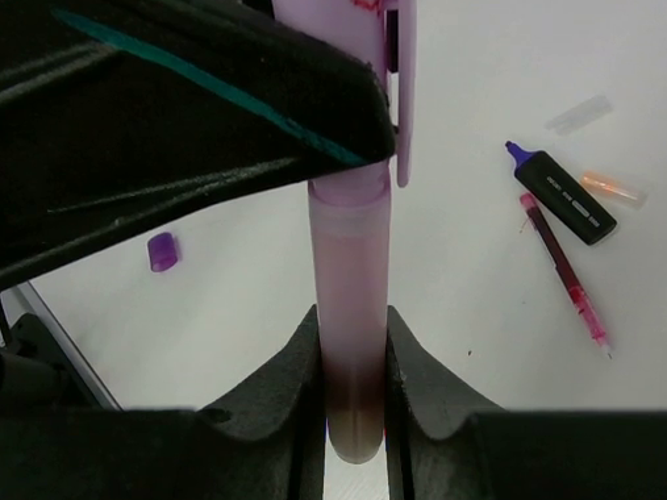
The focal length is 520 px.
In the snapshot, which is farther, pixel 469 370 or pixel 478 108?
pixel 478 108

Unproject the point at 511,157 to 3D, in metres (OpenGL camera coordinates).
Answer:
(0.134, 0.070, -0.380)

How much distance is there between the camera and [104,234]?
0.265 feet

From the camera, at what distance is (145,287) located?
0.490 metres

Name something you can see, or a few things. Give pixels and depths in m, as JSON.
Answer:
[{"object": "small purple cap", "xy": [162, 250], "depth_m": 0.485}, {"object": "pink-red pen", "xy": [565, 275], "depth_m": 0.323}, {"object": "dark pen", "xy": [563, 194], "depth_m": 0.337}, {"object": "lilac barrel", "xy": [350, 312], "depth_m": 0.097}]

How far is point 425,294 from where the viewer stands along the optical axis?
366 millimetres

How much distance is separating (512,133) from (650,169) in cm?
10.0

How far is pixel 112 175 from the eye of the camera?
0.258 feet

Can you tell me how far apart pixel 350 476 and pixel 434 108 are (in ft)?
0.962

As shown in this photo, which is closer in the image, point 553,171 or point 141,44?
point 141,44

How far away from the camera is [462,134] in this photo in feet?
1.334

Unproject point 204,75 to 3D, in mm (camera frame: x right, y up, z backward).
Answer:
(-16, 22, -66)

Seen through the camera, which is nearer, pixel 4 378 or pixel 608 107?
pixel 608 107

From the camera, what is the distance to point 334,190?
3.21 inches

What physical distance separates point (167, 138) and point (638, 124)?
370 millimetres

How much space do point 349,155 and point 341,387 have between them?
57 millimetres

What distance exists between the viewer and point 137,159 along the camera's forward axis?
0.076m

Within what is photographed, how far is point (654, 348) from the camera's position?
0.953ft
